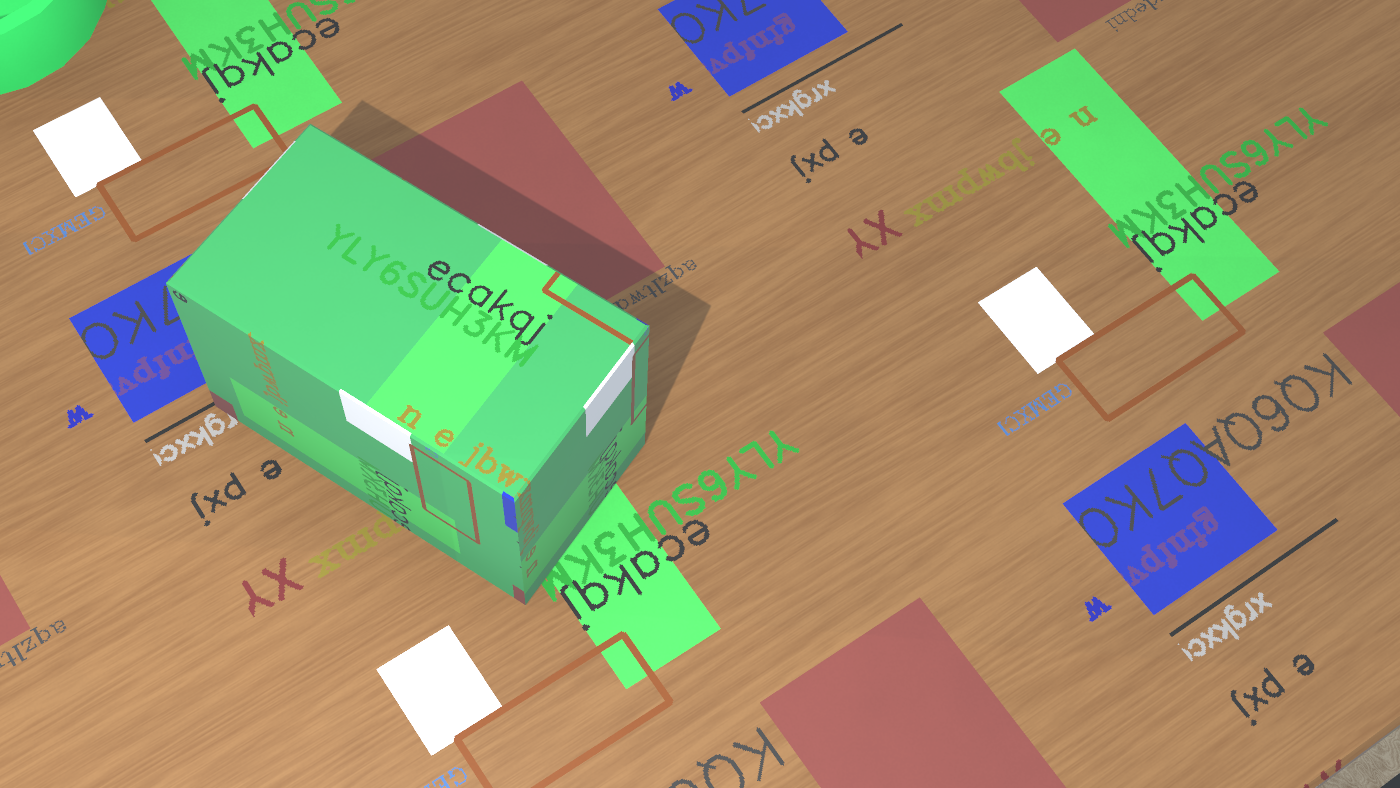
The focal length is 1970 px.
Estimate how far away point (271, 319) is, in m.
0.54
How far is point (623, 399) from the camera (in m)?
0.57
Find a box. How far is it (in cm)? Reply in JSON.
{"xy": [417, 359], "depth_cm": 53.9}
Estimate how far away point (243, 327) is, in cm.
54.2
